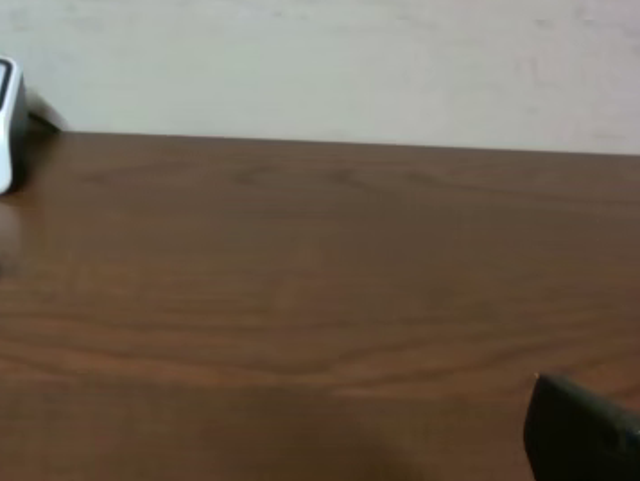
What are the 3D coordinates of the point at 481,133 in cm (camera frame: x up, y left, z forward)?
(11.1, -16.4, 63.9)

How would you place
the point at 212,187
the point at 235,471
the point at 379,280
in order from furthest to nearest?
the point at 212,187 > the point at 379,280 > the point at 235,471

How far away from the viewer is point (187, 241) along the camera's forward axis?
0.432 m

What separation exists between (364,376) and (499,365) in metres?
0.081

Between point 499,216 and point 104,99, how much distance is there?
1.284 ft

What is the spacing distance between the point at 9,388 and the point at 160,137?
35.3cm

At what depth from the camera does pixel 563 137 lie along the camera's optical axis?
0.652 metres

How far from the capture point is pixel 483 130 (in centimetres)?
63.8

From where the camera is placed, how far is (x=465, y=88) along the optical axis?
2.004 feet

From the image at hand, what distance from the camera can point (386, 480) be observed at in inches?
11.17

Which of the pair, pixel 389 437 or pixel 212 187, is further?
pixel 212 187

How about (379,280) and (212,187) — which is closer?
(379,280)

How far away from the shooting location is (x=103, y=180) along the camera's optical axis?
497mm

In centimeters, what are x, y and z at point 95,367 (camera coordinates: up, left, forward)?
(-7.2, 12.6, 31.3)

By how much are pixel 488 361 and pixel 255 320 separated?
13.9cm

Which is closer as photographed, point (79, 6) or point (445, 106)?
point (79, 6)

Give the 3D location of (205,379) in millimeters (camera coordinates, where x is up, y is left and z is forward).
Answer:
(-77, 64, 319)

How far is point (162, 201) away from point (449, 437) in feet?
0.951

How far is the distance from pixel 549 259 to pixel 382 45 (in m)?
0.254

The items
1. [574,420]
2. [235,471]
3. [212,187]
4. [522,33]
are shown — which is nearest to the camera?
[574,420]

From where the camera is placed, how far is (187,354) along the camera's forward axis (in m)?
0.333

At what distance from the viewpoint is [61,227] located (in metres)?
0.428

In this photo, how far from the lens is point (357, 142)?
2.045 feet
